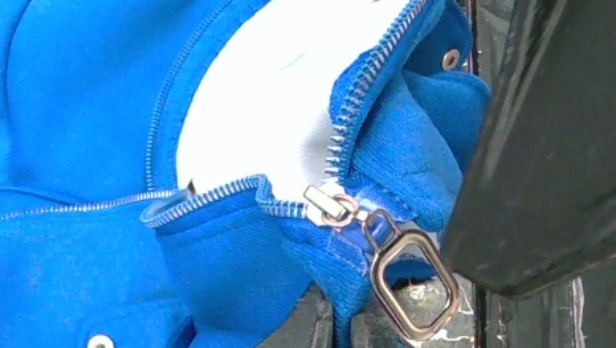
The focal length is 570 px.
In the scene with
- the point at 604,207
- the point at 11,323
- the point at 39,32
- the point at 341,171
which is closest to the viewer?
the point at 604,207

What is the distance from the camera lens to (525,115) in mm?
73

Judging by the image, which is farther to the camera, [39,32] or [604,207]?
[39,32]

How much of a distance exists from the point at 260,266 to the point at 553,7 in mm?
109

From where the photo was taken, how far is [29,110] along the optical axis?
0.34 m

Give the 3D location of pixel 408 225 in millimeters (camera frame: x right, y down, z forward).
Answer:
(22, 11, 122)

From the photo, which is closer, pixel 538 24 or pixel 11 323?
pixel 538 24

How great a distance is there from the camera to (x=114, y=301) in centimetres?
29.4

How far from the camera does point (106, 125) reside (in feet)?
1.12

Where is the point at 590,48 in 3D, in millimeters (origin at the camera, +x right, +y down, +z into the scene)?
(34, -15, 68)

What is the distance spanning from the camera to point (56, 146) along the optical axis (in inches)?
13.35

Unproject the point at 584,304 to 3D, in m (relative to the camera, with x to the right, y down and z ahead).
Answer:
(0.190, 0.089, 0.372)

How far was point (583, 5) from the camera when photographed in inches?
2.73

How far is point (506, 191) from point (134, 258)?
25.5 centimetres

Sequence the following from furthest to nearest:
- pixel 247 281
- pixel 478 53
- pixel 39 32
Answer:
pixel 478 53 → pixel 39 32 → pixel 247 281

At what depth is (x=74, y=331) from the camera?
29.0cm

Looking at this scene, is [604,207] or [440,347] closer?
[604,207]

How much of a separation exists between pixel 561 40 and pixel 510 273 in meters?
0.03

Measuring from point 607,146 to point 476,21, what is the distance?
0.39 meters

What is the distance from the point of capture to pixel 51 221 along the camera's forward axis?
30.8 centimetres

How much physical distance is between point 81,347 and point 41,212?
0.249 feet

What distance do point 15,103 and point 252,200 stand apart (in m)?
0.25

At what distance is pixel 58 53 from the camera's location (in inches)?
13.24
